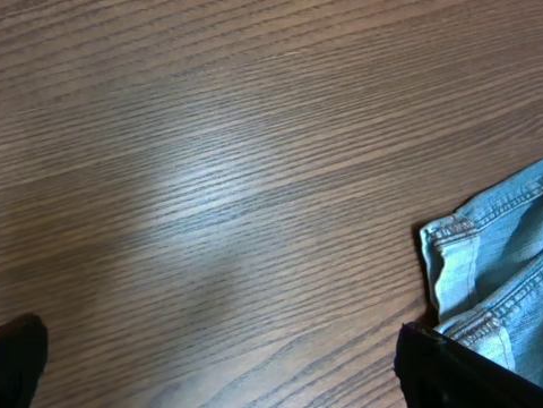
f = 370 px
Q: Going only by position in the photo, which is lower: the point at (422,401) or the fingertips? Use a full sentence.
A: In the photo, the point at (422,401) appears lower than the fingertips.
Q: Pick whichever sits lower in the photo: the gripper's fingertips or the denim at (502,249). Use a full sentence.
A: The gripper's fingertips are lower in the photo.
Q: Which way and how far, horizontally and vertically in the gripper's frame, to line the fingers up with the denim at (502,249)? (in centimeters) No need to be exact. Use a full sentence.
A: Move the gripper 20 cm to the right and 7 cm down.
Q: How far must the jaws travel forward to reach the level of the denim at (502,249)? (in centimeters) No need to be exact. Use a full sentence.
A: Along the gripper's pointing direction, the denim at (502,249) lies ahead of the fingertips by 14 cm.
